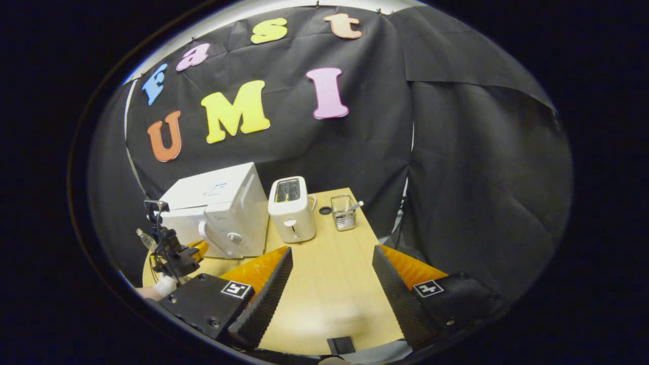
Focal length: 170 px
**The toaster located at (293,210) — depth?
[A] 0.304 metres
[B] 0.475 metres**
[B]

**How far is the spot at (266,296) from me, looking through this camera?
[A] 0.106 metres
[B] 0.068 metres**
[B]

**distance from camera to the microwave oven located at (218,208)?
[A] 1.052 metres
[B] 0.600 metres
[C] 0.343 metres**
[C]

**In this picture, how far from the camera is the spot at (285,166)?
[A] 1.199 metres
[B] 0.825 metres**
[B]

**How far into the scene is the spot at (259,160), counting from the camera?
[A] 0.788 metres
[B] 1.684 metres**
[A]

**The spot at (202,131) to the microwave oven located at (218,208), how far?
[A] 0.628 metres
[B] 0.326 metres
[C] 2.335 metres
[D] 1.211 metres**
[A]

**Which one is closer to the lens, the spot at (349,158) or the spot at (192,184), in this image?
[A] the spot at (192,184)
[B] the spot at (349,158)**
[A]

